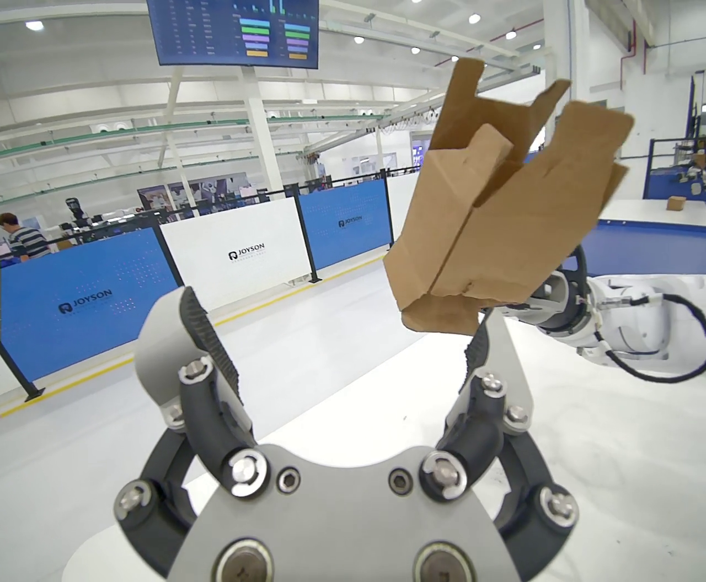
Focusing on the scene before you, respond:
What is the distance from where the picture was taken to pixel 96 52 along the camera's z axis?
10.080ft

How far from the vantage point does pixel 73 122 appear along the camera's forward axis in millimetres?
3746

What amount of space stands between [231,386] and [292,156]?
20.493 feet

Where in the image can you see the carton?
(496, 231)

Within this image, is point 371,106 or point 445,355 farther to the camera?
point 371,106

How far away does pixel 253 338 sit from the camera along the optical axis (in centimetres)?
240.5

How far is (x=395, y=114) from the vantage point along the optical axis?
18.812 feet

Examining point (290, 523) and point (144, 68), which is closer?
point (290, 523)

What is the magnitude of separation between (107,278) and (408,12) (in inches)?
217.91

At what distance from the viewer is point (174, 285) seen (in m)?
2.646

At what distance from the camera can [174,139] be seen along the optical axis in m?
4.797

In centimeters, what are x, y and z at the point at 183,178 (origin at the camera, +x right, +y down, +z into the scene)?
(-305.3, -227.3, 490.7)

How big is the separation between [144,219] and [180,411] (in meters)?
3.070

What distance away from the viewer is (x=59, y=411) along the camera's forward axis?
73.37 inches

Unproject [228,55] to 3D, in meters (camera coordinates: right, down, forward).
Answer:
(-1.031, -2.175, 2.232)

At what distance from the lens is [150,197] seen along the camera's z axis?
193.08 inches

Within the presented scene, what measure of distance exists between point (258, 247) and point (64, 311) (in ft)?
6.083

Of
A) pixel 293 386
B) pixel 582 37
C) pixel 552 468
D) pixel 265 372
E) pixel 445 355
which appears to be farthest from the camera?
pixel 582 37
